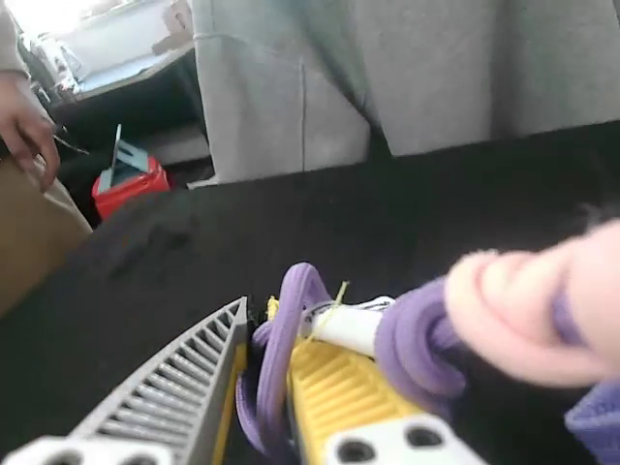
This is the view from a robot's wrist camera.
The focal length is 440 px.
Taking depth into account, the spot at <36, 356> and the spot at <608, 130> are 52.1cm apart.
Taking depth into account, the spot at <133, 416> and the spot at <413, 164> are 38.5cm apart.
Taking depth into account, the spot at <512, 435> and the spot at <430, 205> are 19.7cm apart.
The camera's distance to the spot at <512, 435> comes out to 20.2cm.
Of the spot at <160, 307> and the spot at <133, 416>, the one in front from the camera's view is the spot at <133, 416>.
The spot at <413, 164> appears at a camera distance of 42.7cm.
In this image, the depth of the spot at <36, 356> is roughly 37.6cm.
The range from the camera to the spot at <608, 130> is 36.6cm.
